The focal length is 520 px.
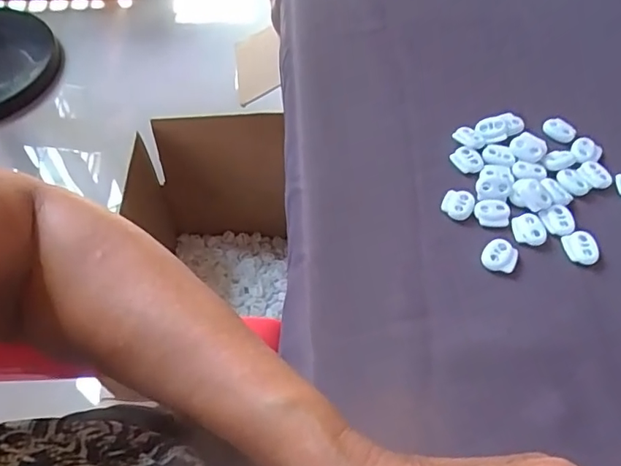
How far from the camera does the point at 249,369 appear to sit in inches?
8.94

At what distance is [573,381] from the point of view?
0.271 meters

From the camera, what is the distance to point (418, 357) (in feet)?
0.917

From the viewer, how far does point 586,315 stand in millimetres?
291

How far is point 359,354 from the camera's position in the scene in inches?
11.07

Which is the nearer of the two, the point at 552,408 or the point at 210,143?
the point at 552,408

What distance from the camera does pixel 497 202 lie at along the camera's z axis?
33.3 cm

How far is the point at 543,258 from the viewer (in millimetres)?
314

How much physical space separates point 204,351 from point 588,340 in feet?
0.677

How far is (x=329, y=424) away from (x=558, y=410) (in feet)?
0.428

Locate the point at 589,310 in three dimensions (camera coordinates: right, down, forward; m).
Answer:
(0.158, 0.044, 0.292)

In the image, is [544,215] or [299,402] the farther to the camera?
[544,215]

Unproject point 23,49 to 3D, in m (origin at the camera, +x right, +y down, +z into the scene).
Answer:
(-0.712, -0.455, 1.276)

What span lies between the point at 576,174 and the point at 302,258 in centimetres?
19.5

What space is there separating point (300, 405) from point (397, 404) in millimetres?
75

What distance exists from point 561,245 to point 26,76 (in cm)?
142.1

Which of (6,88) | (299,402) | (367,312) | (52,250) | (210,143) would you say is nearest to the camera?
(299,402)

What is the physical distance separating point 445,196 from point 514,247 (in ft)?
0.178

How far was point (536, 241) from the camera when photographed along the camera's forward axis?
320 mm

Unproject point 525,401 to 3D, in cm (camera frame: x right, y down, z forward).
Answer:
(11.1, 8.7, 26.5)

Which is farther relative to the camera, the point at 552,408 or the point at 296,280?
the point at 296,280

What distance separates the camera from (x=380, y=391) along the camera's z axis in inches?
10.66

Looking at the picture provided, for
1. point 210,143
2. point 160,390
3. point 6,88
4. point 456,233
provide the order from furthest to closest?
point 6,88, point 210,143, point 456,233, point 160,390
